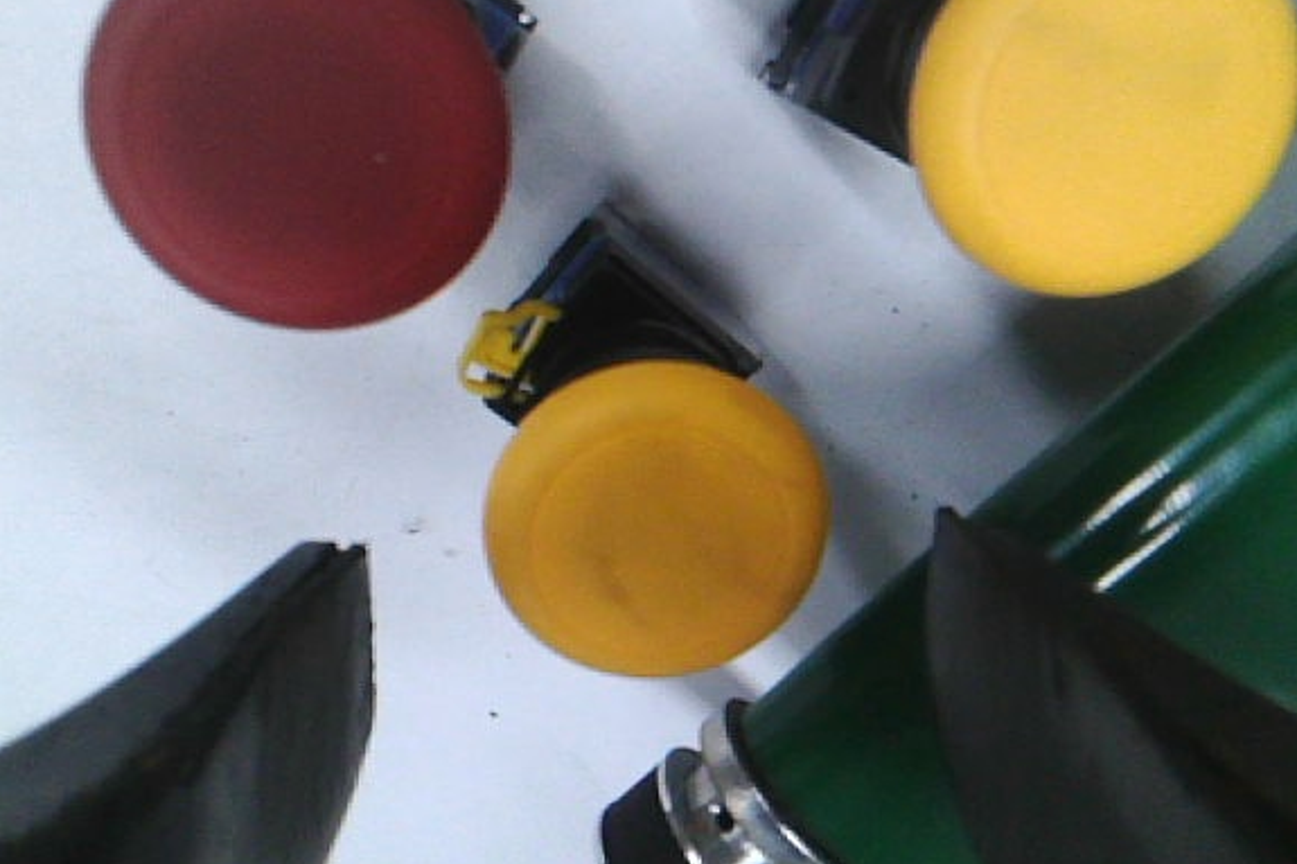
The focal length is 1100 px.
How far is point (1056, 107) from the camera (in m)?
0.106
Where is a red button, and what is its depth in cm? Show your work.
Location: (298, 134)
Edge pixels: (86, 121), (506, 121)
Apparent span = 506 - 86 = 420 px
Real span: about 3.7 cm
Distance from the camera = focal length * real span / apparent span = 1100 * 3.7 / 420 = 9.7 cm
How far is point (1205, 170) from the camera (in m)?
0.110
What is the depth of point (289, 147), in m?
0.101
